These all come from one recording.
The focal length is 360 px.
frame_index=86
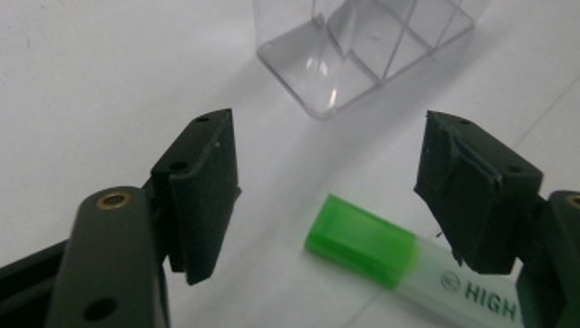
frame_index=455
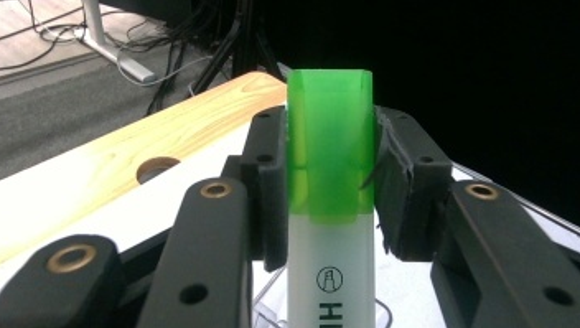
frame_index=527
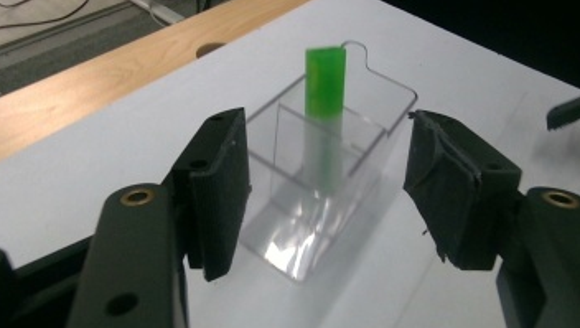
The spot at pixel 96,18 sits 157cm from the camera.
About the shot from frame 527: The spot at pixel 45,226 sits 25cm from the camera.
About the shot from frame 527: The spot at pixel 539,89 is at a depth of 42cm.
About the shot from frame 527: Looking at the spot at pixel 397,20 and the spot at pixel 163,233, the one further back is the spot at pixel 397,20.
